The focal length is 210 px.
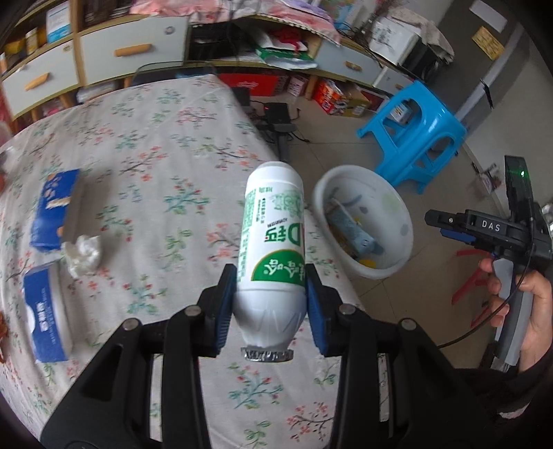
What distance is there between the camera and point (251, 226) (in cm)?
10.8

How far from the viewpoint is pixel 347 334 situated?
0.221ft

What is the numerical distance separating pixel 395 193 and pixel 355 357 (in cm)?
35.4

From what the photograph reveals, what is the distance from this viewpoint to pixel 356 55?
0.746 metres

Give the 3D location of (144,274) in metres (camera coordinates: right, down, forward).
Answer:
(-0.113, 0.052, 0.166)

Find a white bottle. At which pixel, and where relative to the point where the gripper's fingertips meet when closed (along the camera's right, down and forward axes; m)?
(272, 249), offset (0.002, -0.020, -0.031)

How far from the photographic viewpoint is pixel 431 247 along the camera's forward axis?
2.564 ft

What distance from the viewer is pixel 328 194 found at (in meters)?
0.384

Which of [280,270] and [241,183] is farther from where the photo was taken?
[241,183]

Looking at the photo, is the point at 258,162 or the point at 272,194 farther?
the point at 258,162

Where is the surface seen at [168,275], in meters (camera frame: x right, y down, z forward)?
(-0.090, 0.053, 0.172)

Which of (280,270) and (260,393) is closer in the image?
(280,270)

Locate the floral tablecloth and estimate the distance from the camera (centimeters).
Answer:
(166,166), 22.4 centimeters

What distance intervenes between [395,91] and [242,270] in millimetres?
1544

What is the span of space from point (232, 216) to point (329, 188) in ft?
0.658

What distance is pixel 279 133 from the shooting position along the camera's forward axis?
67.4cm

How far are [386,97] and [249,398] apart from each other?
164.1cm

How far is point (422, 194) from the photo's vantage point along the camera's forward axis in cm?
95.2

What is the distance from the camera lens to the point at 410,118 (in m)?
1.343
